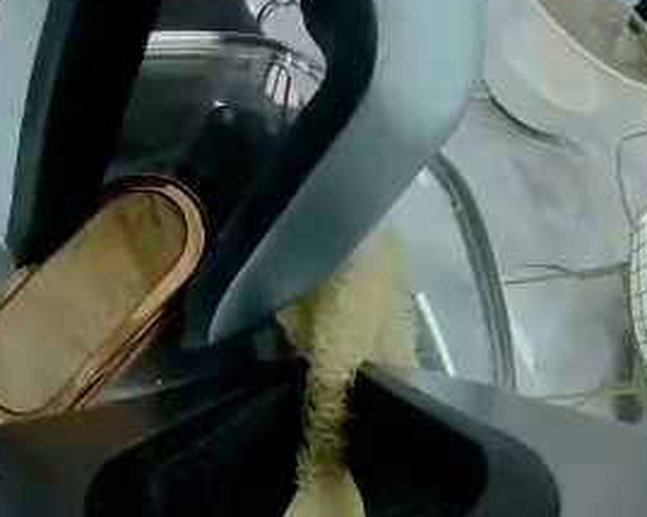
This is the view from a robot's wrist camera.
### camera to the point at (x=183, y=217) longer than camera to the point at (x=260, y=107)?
no

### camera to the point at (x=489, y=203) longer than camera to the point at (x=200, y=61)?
yes

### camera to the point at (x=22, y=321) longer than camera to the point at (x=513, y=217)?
no

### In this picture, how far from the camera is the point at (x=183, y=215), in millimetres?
105

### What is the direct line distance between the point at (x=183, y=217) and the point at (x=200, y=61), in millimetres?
128

